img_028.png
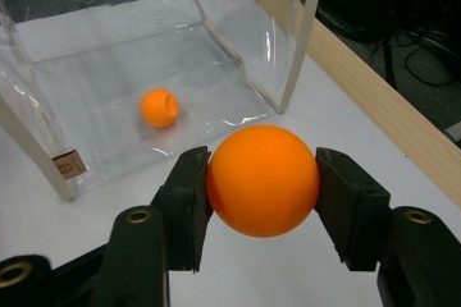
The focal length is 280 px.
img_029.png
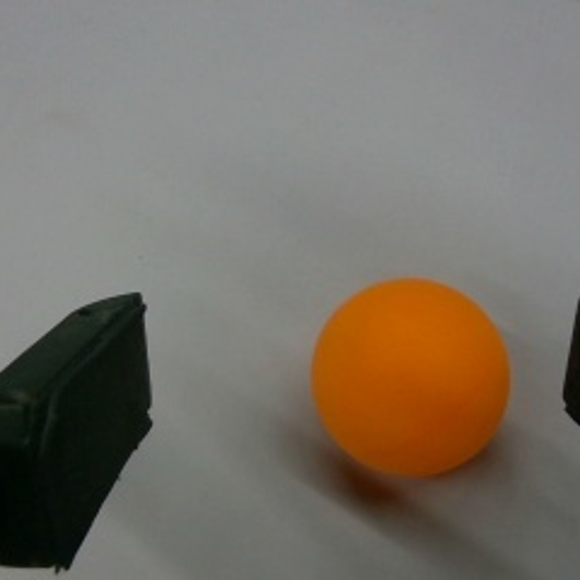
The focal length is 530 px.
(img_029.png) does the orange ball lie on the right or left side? right
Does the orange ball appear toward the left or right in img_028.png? left
